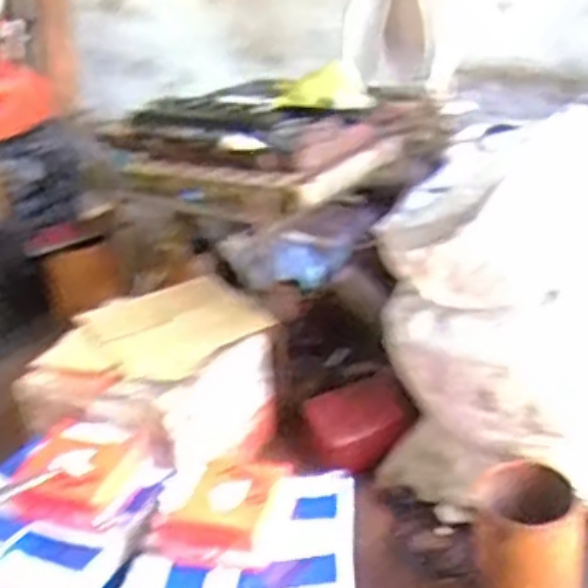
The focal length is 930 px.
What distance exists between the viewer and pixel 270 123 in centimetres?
128.9

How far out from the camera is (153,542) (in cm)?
94.1

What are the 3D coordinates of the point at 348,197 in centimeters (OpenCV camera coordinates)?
(10.3, -18.1, 173.5)

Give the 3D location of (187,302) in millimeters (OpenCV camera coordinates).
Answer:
(-143, 11, 1269)

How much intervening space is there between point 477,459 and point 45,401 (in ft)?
1.681

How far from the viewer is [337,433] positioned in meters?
1.197

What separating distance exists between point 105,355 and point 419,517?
0.464 meters

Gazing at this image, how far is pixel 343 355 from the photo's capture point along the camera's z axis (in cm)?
138.8

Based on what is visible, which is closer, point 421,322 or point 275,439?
point 421,322

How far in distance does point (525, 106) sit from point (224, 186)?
50.82 inches

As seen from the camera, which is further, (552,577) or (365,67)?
(365,67)

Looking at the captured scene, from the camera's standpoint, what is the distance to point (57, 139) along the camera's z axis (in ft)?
5.759

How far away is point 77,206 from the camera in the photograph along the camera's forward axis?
5.894 ft

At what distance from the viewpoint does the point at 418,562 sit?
1026 millimetres

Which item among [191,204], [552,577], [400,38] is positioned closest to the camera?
[552,577]

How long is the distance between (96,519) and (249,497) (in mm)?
171

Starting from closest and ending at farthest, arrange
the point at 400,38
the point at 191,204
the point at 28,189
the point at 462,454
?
the point at 462,454 → the point at 191,204 → the point at 400,38 → the point at 28,189

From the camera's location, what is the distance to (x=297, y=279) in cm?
150.4

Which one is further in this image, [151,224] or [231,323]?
[151,224]

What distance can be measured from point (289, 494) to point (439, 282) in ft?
0.913

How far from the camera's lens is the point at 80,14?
2628 millimetres

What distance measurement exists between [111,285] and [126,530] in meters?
0.632

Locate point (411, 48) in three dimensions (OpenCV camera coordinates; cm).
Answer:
(17.8, -37.0, 138.1)
